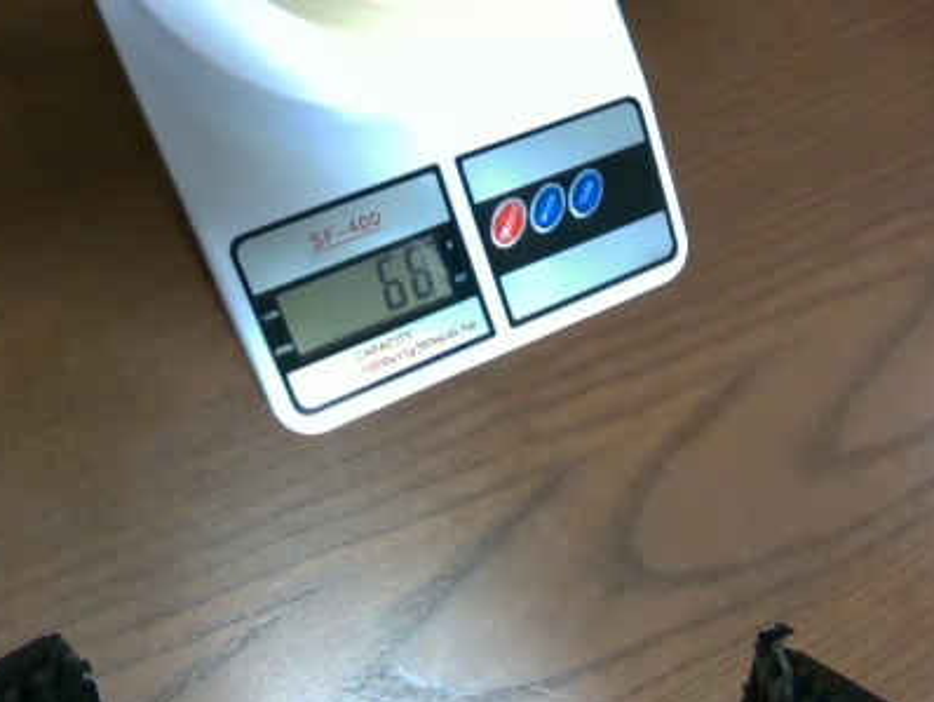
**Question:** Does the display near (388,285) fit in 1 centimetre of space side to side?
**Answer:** no

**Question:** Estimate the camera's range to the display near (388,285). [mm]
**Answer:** 230 millimetres

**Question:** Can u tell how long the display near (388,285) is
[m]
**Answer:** 0.052 metres

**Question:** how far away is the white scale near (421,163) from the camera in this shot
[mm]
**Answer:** 228 millimetres

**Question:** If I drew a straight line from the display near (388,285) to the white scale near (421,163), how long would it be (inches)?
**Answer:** 1.5 inches

